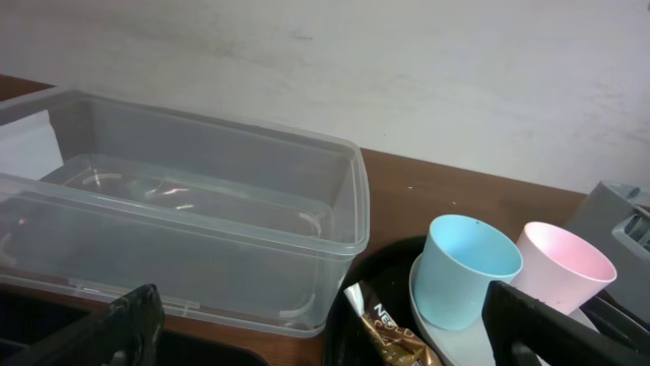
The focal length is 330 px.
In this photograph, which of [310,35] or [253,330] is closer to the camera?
[253,330]

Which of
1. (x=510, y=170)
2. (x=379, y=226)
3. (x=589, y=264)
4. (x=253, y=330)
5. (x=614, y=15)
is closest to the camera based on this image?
(x=253, y=330)

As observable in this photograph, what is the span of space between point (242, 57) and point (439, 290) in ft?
1.557

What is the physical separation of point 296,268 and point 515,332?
0.169 m

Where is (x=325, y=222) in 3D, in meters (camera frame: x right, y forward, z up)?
(0.000, 0.398, -0.046)

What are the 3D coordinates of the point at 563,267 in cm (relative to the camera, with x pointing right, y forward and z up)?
(19.9, 27.3, -7.0)

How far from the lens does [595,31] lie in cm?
52.8

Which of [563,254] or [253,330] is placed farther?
[563,254]

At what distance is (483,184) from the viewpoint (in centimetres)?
61.4

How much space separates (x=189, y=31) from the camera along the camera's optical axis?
1.759ft

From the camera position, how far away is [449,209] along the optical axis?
0.504 m

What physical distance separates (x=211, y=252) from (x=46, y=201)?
0.349ft

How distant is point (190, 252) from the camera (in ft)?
0.762

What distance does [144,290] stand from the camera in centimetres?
8.8

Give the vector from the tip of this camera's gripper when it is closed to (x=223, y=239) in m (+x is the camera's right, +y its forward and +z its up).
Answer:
(-0.066, 0.121, -0.003)

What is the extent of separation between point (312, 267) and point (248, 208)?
0.601 feet

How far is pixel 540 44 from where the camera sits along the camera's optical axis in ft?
1.772

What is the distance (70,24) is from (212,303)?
54.9 cm

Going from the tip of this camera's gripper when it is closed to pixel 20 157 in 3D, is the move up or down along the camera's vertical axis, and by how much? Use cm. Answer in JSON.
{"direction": "up", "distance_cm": 5.8}

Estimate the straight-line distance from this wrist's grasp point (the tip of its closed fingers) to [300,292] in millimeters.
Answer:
172

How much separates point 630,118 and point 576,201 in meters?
0.174

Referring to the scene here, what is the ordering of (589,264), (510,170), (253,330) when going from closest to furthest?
(253,330) → (589,264) → (510,170)

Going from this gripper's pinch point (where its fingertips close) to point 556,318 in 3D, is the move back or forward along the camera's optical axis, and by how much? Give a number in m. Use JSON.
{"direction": "back", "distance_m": 0.026}

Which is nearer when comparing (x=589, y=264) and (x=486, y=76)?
(x=589, y=264)

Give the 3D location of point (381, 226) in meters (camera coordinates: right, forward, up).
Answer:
(0.073, 0.431, -0.055)

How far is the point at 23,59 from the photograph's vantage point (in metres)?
0.563

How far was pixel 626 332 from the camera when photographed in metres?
0.346
